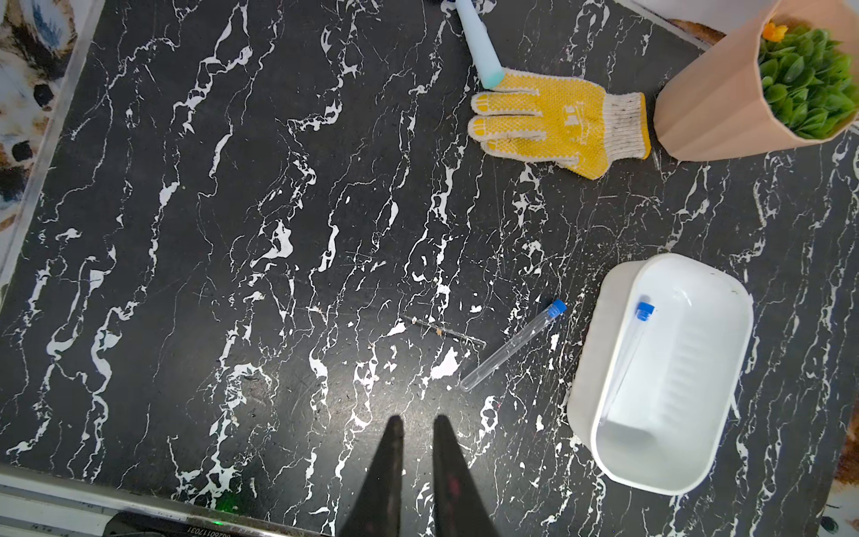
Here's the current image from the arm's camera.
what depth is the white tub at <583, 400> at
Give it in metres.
0.354m
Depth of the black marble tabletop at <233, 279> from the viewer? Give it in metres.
0.329m
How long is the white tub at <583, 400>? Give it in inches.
9.8in
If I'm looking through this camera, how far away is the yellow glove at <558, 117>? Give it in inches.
14.4in
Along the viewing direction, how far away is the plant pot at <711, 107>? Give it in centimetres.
31.5cm
